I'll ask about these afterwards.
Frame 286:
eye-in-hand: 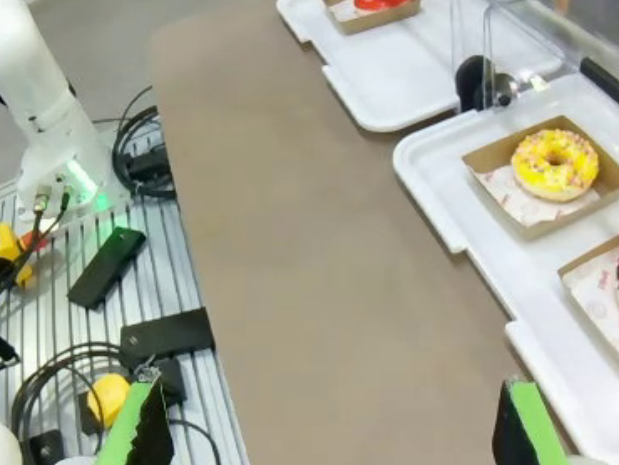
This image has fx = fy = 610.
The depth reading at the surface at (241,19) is 106.0 cm.
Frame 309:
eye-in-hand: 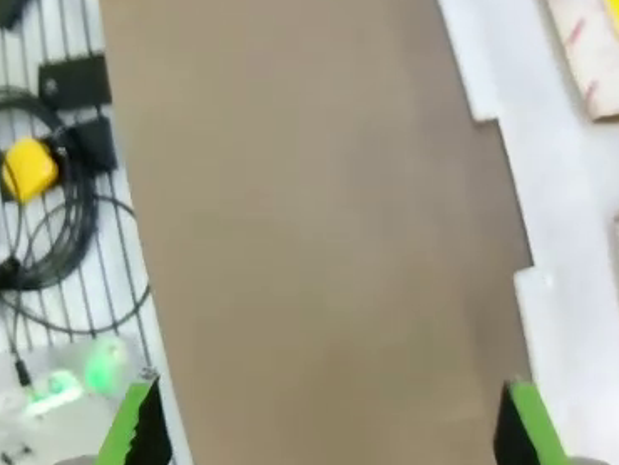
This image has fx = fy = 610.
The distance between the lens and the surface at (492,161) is 39.2 cm.
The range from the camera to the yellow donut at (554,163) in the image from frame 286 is 64.0 cm.
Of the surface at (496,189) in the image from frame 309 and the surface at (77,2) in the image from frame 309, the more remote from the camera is the surface at (77,2) in the image from frame 309.
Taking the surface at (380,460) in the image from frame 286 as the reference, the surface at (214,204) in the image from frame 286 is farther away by 25.4 cm.
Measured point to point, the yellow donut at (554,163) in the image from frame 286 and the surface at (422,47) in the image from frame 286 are 31.5 cm apart.
